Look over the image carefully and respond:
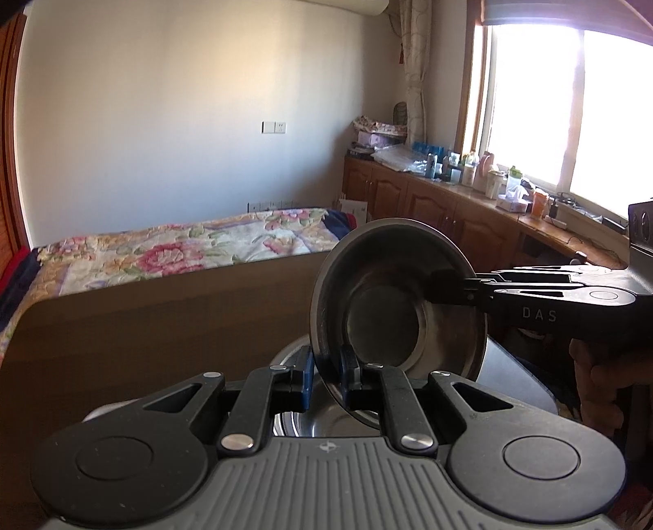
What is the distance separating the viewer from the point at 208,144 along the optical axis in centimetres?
178.9

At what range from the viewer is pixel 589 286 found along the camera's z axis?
0.134 meters

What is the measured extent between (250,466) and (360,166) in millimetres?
2242

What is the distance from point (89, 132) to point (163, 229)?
3.533ft

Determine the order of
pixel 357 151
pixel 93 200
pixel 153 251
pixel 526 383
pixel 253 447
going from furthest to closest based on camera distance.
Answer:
pixel 357 151, pixel 93 200, pixel 153 251, pixel 526 383, pixel 253 447

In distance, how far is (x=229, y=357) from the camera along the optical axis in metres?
0.322

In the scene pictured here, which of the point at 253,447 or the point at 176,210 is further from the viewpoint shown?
the point at 176,210

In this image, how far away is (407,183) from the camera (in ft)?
5.607

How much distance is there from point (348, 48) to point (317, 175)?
3.551 feet

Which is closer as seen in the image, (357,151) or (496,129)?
(496,129)

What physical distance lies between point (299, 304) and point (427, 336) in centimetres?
24.3

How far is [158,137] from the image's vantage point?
1601 mm

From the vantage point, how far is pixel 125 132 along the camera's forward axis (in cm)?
146.9

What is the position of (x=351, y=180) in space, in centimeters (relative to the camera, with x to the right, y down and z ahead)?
(17.1, -79.1, 224.1)

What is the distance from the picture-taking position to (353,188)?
223.1cm

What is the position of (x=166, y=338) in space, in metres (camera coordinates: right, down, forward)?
(-0.200, 0.067, 0.332)

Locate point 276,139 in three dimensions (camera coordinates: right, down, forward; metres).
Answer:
(-0.373, -1.029, 1.976)

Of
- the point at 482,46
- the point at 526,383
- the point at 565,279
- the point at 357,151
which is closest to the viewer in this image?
the point at 565,279

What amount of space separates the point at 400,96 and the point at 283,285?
238.3 cm

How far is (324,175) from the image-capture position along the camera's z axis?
2.281 meters

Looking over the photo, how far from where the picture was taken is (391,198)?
1864mm

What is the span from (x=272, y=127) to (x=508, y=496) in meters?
2.242
